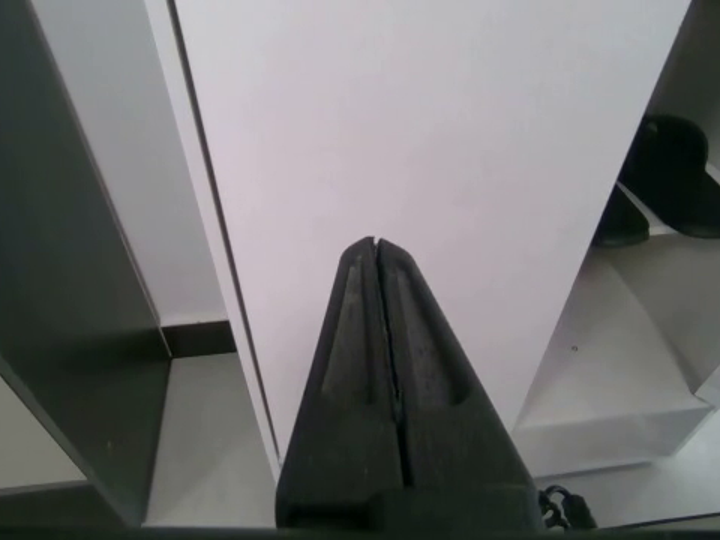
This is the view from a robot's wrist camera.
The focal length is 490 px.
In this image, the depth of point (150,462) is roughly 63.3 cm.
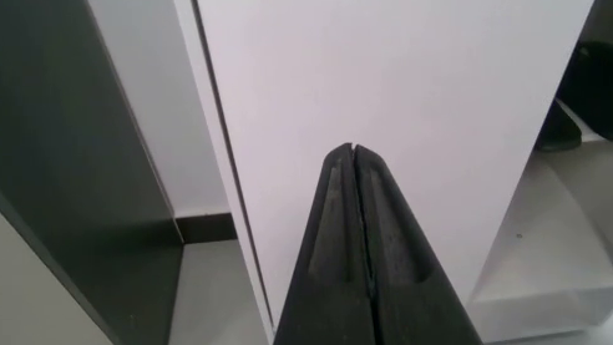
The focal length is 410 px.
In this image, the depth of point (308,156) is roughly 32.7 cm.
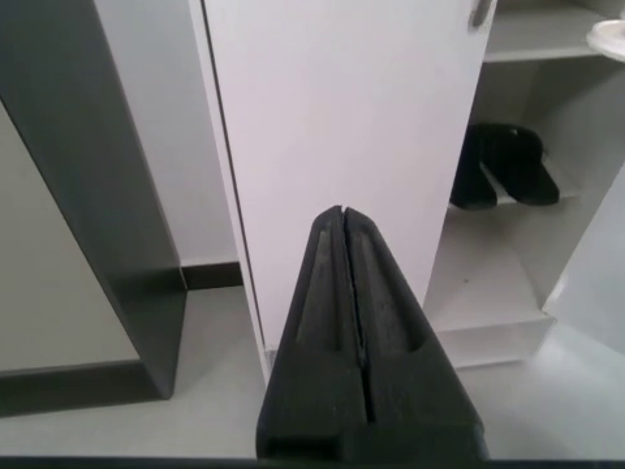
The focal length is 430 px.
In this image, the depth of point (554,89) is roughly 66.8 cm.
